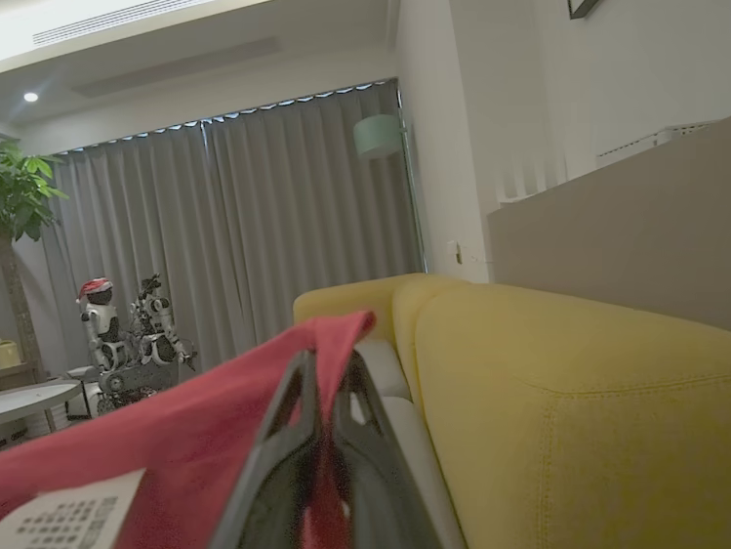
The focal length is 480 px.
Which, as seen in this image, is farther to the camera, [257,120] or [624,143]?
[257,120]

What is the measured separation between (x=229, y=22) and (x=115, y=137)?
1.380 metres

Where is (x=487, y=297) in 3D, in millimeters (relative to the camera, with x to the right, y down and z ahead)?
(260, 52, 1062)

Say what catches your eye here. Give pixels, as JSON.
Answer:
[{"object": "sewn-in care label", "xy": [43, 542]}]

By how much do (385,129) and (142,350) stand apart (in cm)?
228.4

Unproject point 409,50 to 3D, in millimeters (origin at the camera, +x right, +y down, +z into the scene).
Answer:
(238, -1256, 2883)

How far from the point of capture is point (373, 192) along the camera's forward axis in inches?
148.43

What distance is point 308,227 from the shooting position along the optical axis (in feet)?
12.404

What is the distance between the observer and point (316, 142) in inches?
148.86

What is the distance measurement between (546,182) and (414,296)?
23.11 inches

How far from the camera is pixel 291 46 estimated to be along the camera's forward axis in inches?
141.13

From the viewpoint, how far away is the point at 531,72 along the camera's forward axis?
1.759 meters

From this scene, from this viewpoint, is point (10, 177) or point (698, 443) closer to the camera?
point (698, 443)

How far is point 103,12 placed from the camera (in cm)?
296.0

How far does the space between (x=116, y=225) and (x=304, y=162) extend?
1607 mm

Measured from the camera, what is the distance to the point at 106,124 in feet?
12.359

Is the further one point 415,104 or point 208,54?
point 208,54

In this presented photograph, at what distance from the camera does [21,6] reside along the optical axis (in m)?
2.749
